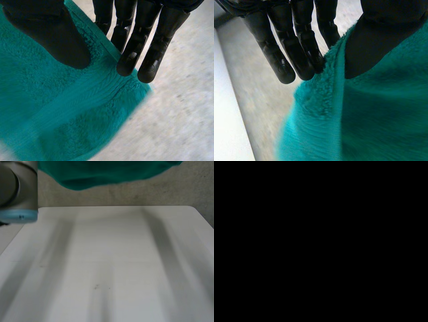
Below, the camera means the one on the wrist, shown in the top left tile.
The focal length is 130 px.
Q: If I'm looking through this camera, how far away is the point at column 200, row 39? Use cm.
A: about 77.1 cm
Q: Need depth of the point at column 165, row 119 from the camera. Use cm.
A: about 59.3 cm
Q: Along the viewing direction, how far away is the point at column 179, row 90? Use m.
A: about 0.649 m
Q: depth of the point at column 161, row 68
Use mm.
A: about 683 mm
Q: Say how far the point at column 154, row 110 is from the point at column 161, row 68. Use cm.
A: about 22.5 cm
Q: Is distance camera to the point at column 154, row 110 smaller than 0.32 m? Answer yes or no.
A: no
